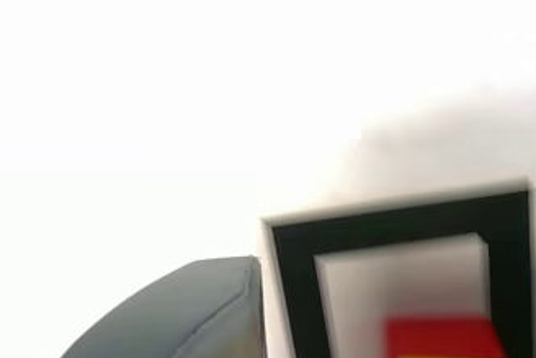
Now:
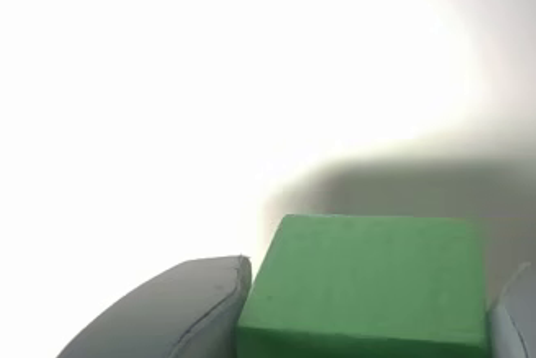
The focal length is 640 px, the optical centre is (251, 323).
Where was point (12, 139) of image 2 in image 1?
out of view
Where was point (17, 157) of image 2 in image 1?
out of view
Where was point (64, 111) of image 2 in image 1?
out of view
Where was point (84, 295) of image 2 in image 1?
out of view
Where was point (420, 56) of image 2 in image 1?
out of view
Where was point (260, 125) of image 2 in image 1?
out of view
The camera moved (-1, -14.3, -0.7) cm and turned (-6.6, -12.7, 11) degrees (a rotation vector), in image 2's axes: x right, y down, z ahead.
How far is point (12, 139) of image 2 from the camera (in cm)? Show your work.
In image 1: out of view, so can't triangulate
Depth ≈ 18.9 cm
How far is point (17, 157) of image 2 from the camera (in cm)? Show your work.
In image 1: out of view, so can't triangulate
Depth ≈ 19.2 cm
